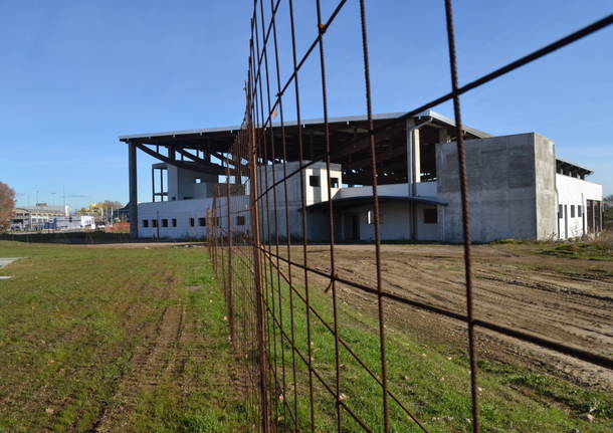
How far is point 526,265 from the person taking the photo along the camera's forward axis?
1580 cm

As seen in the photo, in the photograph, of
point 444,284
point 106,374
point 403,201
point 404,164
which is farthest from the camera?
point 404,164

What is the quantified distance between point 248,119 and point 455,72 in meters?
3.54

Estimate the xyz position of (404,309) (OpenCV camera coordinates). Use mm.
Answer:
(2026, 1933, 9031)

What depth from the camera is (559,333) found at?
707 cm

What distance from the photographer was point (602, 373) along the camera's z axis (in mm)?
5453

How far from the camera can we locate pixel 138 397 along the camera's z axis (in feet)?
14.9

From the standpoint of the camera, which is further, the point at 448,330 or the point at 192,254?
the point at 192,254

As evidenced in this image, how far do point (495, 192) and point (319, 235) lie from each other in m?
14.1

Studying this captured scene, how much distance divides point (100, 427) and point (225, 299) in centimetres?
480

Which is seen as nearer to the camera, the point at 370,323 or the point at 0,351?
the point at 0,351

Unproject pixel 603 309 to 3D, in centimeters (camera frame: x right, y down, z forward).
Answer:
(603, 190, 888)

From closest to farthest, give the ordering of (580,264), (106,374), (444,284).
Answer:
(106,374)
(444,284)
(580,264)

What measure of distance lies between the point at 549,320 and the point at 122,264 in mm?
16006

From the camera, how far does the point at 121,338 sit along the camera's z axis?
6.74 metres

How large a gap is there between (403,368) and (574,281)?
31.0ft

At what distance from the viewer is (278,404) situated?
4.47 metres

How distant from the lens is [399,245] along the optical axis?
26.1 m

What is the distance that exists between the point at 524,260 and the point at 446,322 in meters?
11.0

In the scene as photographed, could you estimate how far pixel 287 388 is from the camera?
15.9 feet

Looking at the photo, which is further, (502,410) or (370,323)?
(370,323)

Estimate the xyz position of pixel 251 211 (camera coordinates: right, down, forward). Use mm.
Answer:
(-542, -50, 4320)

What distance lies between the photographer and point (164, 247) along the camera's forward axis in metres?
29.8
